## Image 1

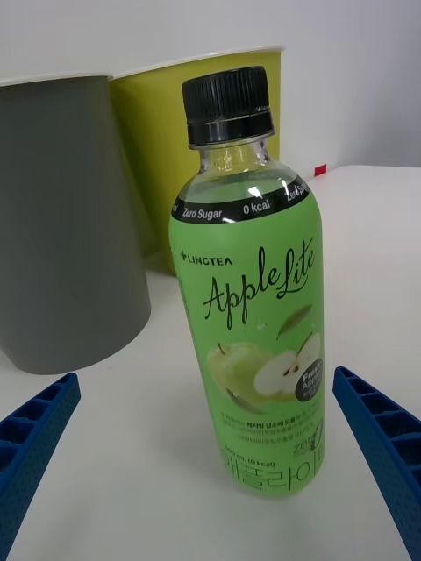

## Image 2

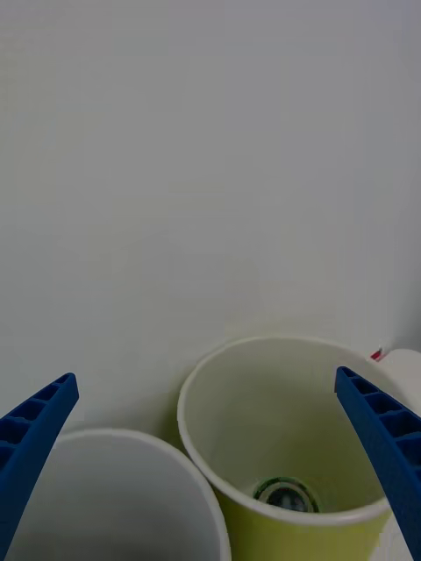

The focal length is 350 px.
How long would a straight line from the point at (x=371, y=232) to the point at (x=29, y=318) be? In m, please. 0.46
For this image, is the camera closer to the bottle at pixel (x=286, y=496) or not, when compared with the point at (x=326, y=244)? yes
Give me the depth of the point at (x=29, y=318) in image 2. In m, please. 0.25
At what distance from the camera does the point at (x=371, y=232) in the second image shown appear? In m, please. 0.51
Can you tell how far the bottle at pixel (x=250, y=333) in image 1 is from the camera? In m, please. 0.14
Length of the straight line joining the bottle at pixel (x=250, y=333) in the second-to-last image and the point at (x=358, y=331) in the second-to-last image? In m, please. 0.20
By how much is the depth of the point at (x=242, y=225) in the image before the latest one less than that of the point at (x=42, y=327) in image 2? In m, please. 0.14
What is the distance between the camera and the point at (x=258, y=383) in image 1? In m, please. 0.15
